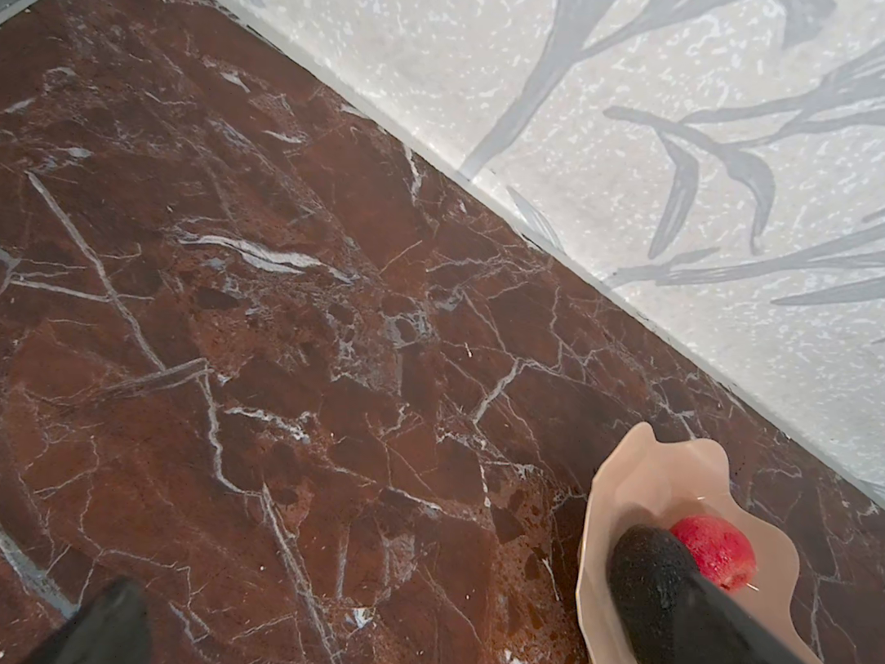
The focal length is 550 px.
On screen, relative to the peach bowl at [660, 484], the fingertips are lower.
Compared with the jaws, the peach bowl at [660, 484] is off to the right.
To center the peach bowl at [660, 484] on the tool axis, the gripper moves 20.8cm to the right and 24.8cm down.
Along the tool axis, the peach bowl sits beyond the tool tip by 27.8cm.
